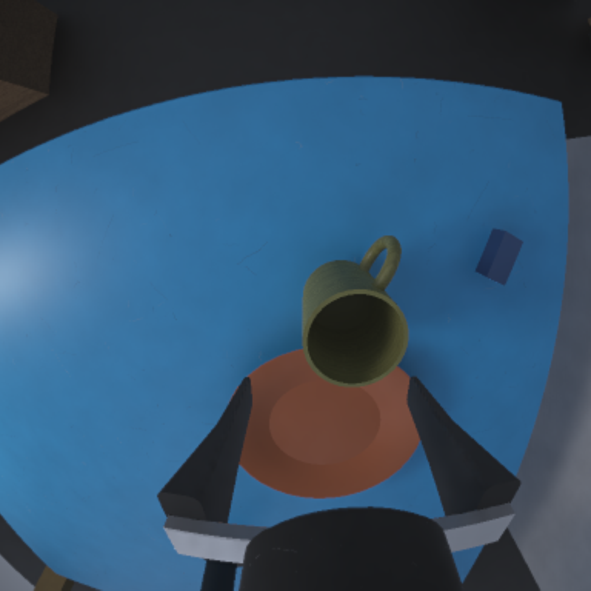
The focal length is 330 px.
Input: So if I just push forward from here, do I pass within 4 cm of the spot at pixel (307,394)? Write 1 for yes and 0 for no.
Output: 0
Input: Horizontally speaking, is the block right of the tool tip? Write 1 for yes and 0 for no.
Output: 1
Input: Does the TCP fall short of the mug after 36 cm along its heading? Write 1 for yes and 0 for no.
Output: 0
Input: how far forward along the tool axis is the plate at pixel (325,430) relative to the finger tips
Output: approx. 15 cm
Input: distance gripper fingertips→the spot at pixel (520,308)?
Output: approx. 28 cm
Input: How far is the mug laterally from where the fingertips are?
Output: right: 3 cm
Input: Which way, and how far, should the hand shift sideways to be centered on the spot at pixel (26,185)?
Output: left: 34 cm
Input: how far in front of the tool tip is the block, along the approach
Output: approx. 13 cm
